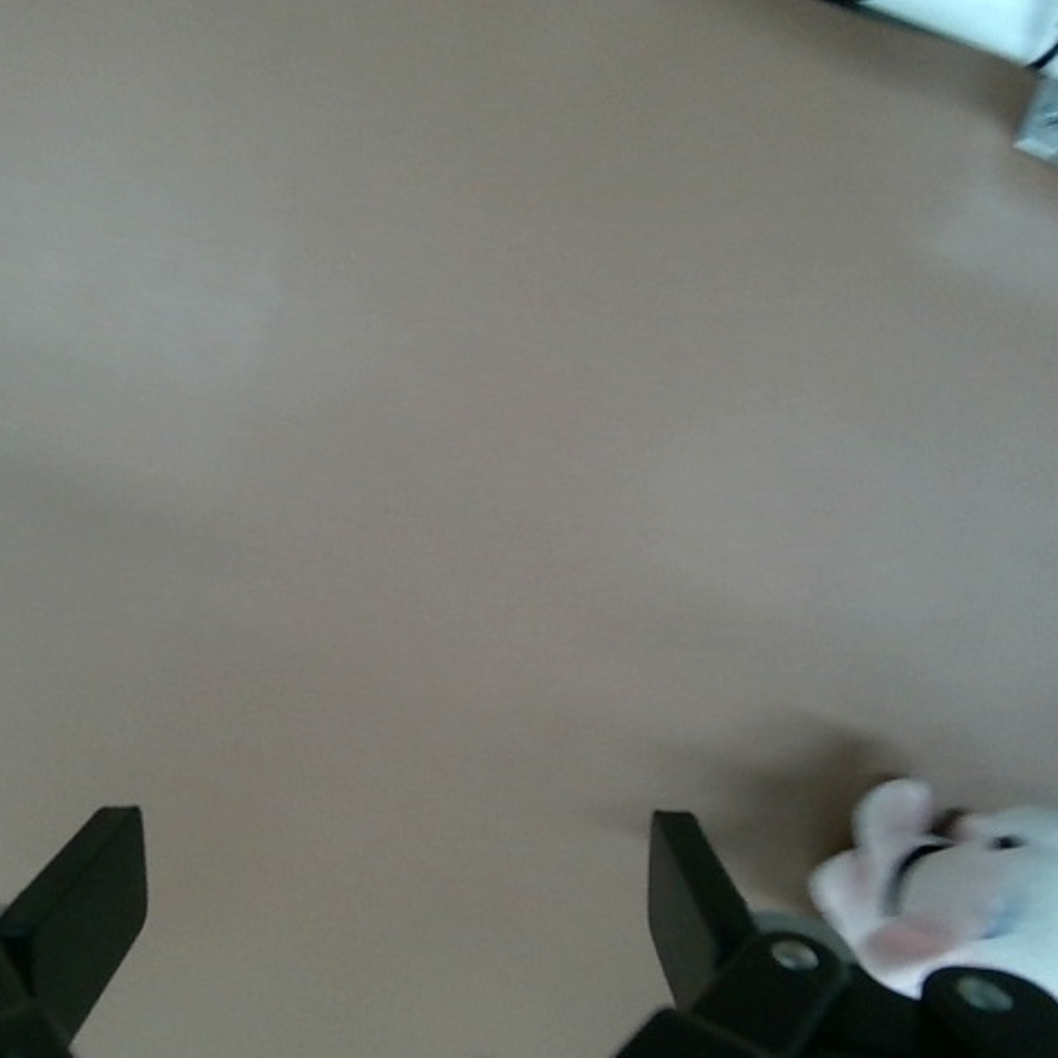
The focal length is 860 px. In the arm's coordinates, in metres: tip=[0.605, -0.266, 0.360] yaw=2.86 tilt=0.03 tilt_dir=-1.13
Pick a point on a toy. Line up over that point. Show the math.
Toy: at (1034, 893)
Where the gripper would land: (448, 602)
Gap right in the picture ≈ 0.263 m
Gap up in the picture ≈ -0.117 m
Picture right, in the arm's axes = (cos(yaw), sin(yaw)) = (cos(2.86), sin(2.86)) = (-0.961, 0.278)
Picture up, in the arm's axes = (-sin(yaw), cos(yaw)) = (-0.278, -0.961)
Move = gap right × picture right + gap up × picture up = 0.263 × (-0.961, 0.278) + (-0.117) × (-0.278, -0.961) = (-0.220, 0.186) m
New position = tip + move = (0.605, -0.266) + (-0.220, 0.186) = (0.385, -0.080) m
Length of the move = √((-0.220)² + 0.186²) = 0.288 m
Lined up to begin with (within 0.02 m)? 0.288 ≥ 0.02, so no
